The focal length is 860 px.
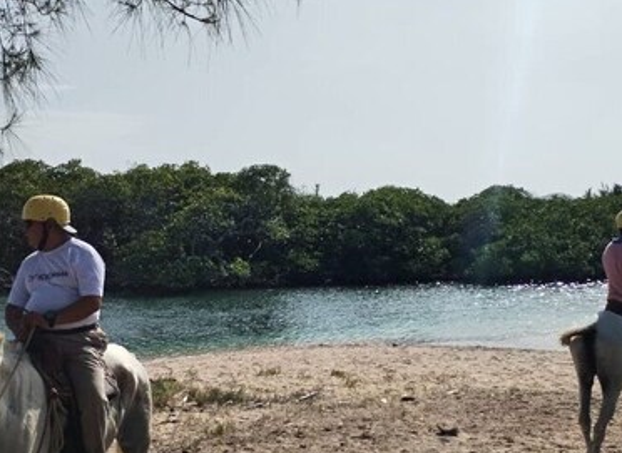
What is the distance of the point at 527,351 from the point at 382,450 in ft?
34.5

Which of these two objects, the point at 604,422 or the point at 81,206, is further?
the point at 81,206

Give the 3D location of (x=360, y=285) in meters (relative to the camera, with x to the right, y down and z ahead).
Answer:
(2.60, 3.07, 44.73)

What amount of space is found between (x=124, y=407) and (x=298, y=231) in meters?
41.1

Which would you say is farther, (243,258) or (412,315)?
(243,258)

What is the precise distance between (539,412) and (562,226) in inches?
1425

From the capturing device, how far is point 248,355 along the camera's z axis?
61.8 ft

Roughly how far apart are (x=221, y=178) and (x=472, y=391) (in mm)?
38077

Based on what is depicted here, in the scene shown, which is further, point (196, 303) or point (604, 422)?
point (196, 303)

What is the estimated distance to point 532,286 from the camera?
1592 inches

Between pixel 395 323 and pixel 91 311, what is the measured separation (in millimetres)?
23149

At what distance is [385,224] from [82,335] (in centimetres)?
4267

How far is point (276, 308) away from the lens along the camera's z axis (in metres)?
33.5

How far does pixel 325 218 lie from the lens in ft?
157

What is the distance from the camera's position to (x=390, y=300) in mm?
36089

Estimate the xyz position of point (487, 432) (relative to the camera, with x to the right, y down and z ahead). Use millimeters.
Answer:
(2001, 2331, 9594)

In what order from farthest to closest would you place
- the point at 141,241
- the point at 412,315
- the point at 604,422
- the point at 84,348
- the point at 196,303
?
the point at 141,241, the point at 196,303, the point at 412,315, the point at 604,422, the point at 84,348

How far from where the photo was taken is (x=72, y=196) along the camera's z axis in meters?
47.4

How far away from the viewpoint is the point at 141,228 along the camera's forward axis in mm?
45706

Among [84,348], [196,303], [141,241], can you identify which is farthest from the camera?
[141,241]

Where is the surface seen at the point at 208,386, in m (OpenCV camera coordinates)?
(-1.54, 2.42, 12.96)

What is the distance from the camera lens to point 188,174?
4944 centimetres

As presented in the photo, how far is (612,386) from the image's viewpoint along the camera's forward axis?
704cm
